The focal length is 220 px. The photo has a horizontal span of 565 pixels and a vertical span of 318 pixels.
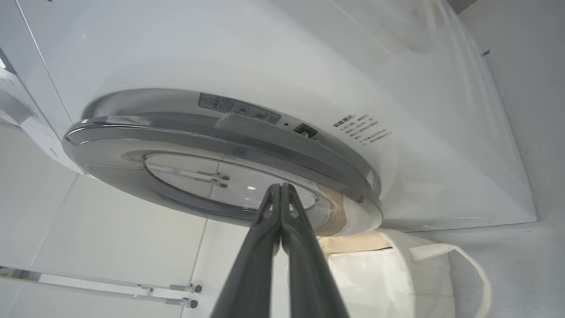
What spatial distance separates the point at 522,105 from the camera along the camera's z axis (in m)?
0.483

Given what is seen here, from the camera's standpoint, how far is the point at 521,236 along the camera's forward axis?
1.220 ft

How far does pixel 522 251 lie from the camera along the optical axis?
1.221 ft
